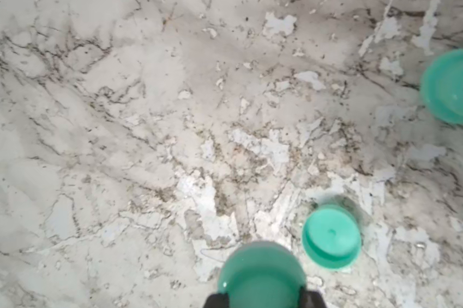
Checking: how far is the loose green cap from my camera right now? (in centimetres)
~16.6 cm
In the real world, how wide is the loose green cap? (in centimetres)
~2.6 cm
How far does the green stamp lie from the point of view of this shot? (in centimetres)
~9.4 cm
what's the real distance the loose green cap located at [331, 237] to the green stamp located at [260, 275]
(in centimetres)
~8.1 cm
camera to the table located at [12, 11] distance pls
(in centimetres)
~21.7 cm
